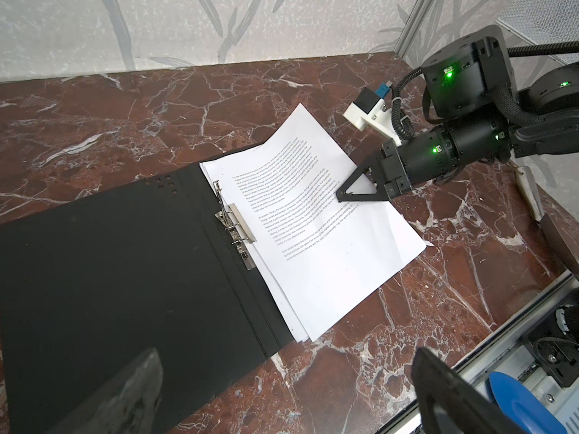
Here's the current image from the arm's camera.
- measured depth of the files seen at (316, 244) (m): 0.401
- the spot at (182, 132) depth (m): 0.472
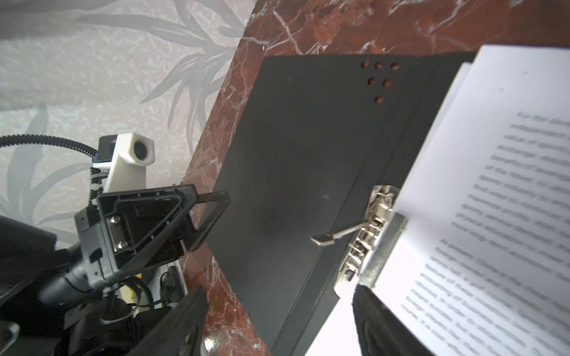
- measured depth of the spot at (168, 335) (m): 0.065
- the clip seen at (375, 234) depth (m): 0.165
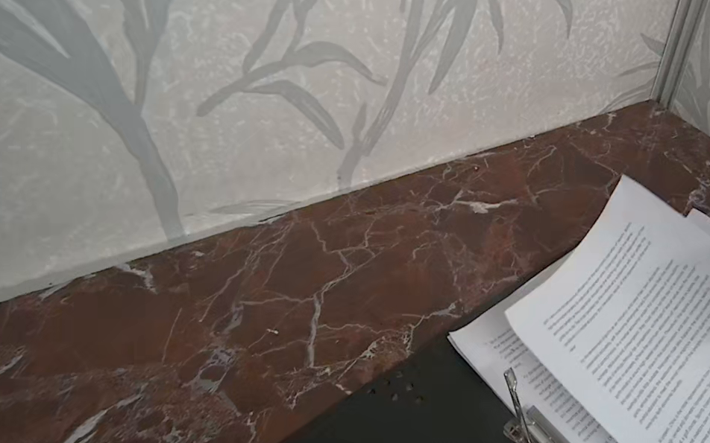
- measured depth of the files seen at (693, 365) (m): 0.387
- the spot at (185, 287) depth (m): 0.581
